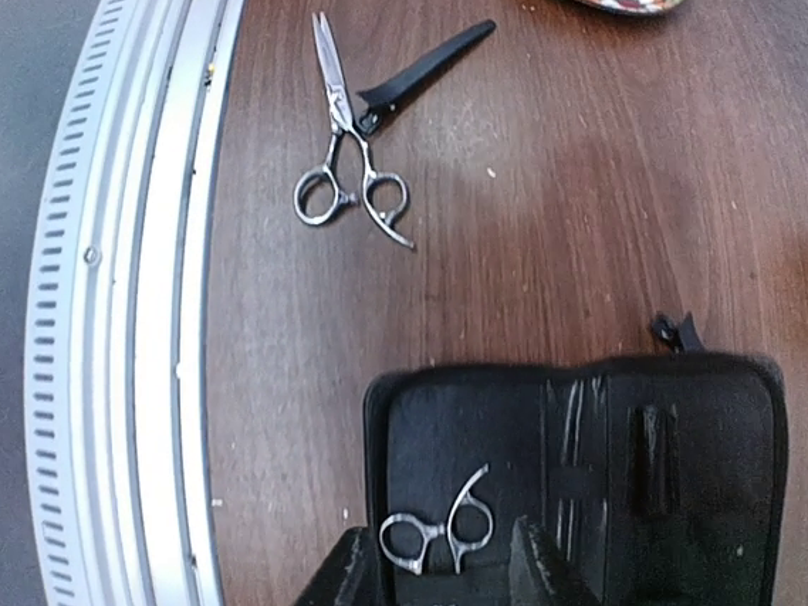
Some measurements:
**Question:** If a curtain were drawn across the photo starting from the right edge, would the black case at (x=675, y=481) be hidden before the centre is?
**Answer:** yes

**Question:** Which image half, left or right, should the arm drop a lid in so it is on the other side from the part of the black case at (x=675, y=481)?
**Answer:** left

